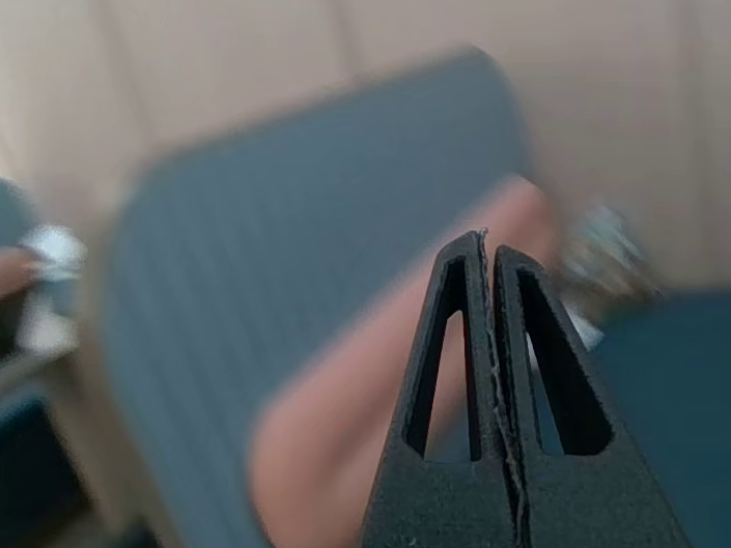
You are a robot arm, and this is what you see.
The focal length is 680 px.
**Quick one: the point at (396,208) nearer the lens than the point at (33,152)?
A: Yes
B: No**
A

**For this image, determine the depth of the point at (711,381).
A: 32.0 cm
B: 73.6 cm
C: 111.6 cm
D: 48.6 cm**
C

**depth from camera for the point at (316,279)
A: 82.5 cm
B: 41.9 cm
C: 162.5 cm**
A

**What's the distance to the point at (470,99) from the camera position?
A: 65.1 cm
B: 249.3 cm
C: 487.9 cm
D: 127.4 cm**
D

**What's the camera depth reading for the point at (359,130)?
A: 95.8 cm
B: 67.9 cm**
A

**How far is the point at (359,130) away from the point at (316,279)?
A: 45.5 cm
B: 81.7 cm
C: 25.3 cm**
C

**What is the true 3D distance from the point at (366,60) to the point at (396,208)?
A: 344.0 cm
B: 156.5 cm
C: 71.2 cm**
C

